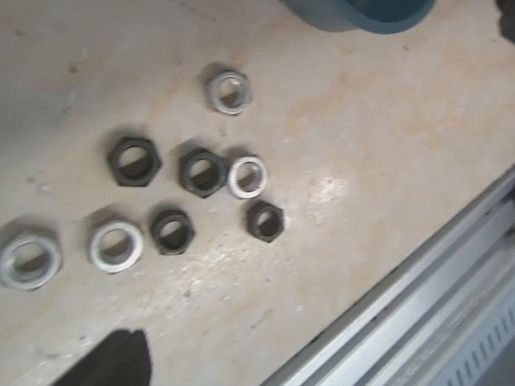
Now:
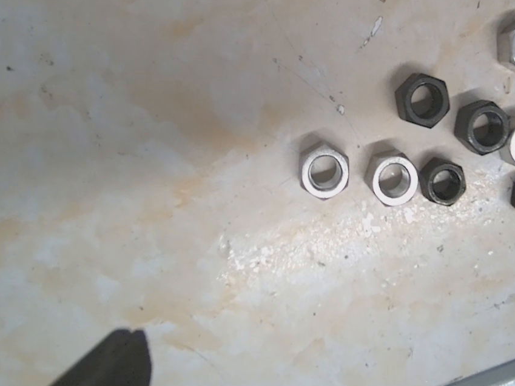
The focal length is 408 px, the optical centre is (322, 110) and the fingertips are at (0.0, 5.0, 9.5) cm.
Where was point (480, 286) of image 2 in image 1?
[234, 315]
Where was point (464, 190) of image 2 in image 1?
[195, 234]
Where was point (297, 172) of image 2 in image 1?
out of view
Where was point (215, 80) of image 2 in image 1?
out of view
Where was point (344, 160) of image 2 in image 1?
[53, 242]
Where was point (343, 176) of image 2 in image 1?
[54, 258]
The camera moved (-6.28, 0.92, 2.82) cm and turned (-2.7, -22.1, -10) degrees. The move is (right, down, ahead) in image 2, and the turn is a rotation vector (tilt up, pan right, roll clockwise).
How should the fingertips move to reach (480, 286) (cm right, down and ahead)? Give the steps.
Match in image 1: (234, 315)
Lens distortion: small
Without the rotation = (234, 315) rotated by (2.7, 22.1, 10) degrees = (361, 283)
Parallax in x = 361 − 480 = -119 px
Pixels from centre = 361 − 322 = 39 px
Depth = (focal length × move right − pixels from centre × move ahead) / parallax = (408 × (-6.28) − 39 × 2.82) / (-119) = (-2562.24 − 109.98) / (-119) = -2672.22 / (-119) = 22.5 cm
Right of the camera ≈ 8.6 cm
Down from the camera ≈ 9.0 cm
From the fingertips = (right, down, depth) − fingertips = (8.6, 9.0, 22.5) − (0.0, 5.0, 9.5) = (8.6, 4.0, 13.0) cm
Between the fingers? no
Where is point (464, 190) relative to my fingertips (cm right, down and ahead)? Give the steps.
Match in image 1: (195, 234)
Lens distortion: small
Without the rotation = (195, 234) rotated by (2.7, 22.1, 10) degrees = (340, 199)
Parallax in x = 340 − 464 = -124 px
Pixels from centre = 340 − 322 = 18 px
Depth = (focal length × move right − pixels from centre × move ahead) / parallax = (408 × (-6.28) − 18 × 2.82) / (-124) = (-2562.24 − 50.76) / (-124) = -2613 / (-124) = 21.1 cm
Right of the camera ≈ 7.3 cm
Down from the camera ≈ 3.8 cm
From the fingertips = (right, down, depth) − fingertips = (7.3, 3.8, 21.1) − (0.0, 5.0, 9.5) = (7.3, -1.2, 11.6) cm
Between the fingers? no
